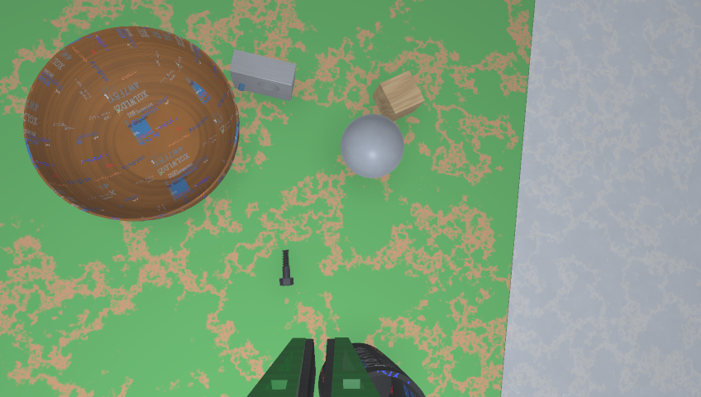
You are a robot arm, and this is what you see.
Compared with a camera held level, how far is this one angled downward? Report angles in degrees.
around 78 deg
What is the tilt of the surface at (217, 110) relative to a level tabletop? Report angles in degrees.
around 44 deg
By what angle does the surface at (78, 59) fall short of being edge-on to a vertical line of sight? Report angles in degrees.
around 9 deg
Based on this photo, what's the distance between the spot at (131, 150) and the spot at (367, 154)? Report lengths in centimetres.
around 24.1 centimetres
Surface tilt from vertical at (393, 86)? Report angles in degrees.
around 90 deg
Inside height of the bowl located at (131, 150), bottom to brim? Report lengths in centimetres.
around 6.9 centimetres
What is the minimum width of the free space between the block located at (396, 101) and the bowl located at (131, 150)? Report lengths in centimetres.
around 15.1 centimetres
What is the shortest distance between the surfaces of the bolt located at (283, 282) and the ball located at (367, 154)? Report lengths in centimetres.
around 10.6 centimetres
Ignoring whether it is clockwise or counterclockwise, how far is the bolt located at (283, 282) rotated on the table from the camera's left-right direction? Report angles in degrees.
around 87 deg
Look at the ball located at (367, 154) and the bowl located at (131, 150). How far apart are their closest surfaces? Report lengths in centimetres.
around 10.1 centimetres
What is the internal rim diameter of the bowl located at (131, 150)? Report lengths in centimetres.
around 17.0 centimetres
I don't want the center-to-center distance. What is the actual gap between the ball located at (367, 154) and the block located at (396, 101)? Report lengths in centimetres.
around 1.0 centimetres
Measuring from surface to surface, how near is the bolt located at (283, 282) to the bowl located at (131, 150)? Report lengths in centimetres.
around 9.4 centimetres
